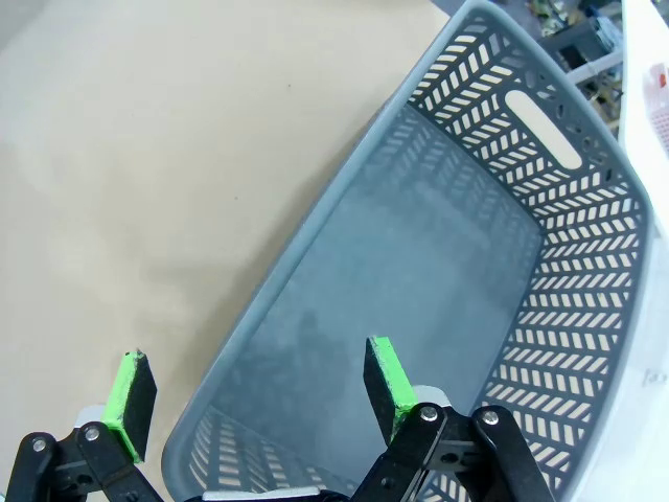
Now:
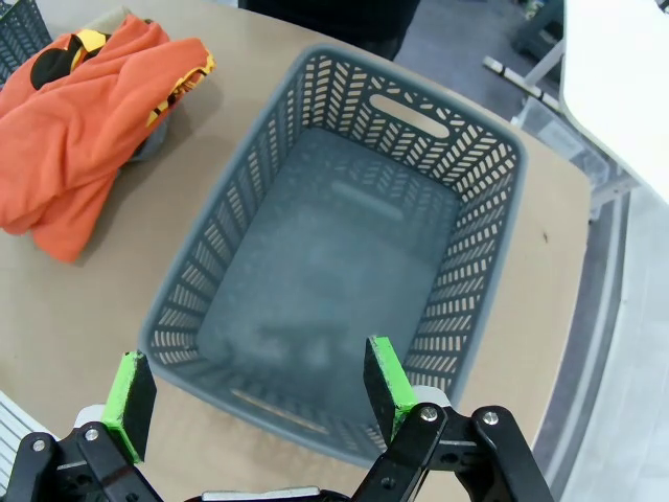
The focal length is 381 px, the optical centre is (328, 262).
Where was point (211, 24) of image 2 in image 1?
out of view
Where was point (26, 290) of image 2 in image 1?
out of view
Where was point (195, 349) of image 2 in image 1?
hidden
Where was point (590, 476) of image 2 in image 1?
hidden
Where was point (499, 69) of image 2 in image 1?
hidden
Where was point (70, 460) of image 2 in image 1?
on the gripper
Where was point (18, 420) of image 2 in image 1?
out of view
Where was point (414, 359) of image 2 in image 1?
hidden
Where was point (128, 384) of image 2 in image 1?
on the gripper
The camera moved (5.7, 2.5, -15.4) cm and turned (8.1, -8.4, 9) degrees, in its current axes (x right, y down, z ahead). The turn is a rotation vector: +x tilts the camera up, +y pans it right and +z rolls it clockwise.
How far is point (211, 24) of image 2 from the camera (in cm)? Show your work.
Match in image 1: out of view, so can't triangulate
Estimated depth ≈ 45.4 cm
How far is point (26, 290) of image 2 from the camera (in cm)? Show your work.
Match in image 1: out of view, so can't triangulate
Estimated depth ≈ 34.6 cm
